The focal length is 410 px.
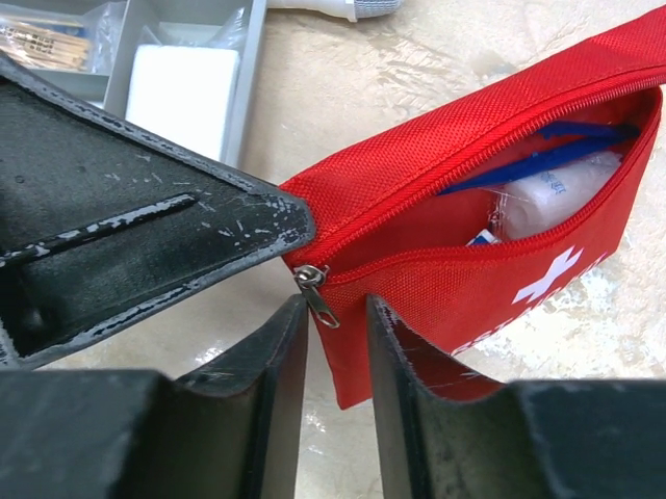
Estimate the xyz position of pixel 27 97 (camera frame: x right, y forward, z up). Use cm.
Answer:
(-7.1, 9.1, 3.6)

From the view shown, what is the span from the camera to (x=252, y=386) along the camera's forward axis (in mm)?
68

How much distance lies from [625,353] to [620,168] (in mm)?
140

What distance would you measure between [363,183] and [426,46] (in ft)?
0.66

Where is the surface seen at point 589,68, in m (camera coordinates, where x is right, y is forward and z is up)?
(0.081, 0.132, 0.061)

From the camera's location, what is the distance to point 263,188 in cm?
11.5

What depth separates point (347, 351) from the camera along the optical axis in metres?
0.15

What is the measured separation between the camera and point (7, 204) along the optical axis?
92 millimetres

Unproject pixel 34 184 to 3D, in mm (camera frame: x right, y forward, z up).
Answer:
(-71, 94, 17)

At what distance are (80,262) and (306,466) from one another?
19.0cm

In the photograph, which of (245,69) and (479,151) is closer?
(479,151)

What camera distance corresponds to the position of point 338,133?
270mm

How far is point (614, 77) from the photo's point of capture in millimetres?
128

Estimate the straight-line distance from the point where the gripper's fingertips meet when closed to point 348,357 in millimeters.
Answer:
22

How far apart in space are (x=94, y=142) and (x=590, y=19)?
0.32 metres

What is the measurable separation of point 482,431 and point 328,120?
0.841 ft

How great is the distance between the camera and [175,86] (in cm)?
25.3

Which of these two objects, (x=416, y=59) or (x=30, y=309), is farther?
(x=416, y=59)

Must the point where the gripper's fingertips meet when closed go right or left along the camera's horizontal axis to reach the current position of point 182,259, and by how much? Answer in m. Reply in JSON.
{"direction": "left", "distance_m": 0.041}

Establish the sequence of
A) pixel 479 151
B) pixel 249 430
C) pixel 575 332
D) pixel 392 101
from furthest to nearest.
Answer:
1. pixel 392 101
2. pixel 575 332
3. pixel 479 151
4. pixel 249 430

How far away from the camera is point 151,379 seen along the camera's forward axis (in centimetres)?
3.6

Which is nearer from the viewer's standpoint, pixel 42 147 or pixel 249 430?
pixel 249 430

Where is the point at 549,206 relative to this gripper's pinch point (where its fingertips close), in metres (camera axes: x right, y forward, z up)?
(0.087, 0.017, 0.038)

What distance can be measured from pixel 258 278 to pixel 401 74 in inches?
6.53

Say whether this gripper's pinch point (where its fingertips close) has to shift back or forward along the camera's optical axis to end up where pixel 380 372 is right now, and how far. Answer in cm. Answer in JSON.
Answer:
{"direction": "back", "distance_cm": 4.2}

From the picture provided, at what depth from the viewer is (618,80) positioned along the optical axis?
0.13 m

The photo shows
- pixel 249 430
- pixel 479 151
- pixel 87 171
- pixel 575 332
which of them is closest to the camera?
pixel 249 430
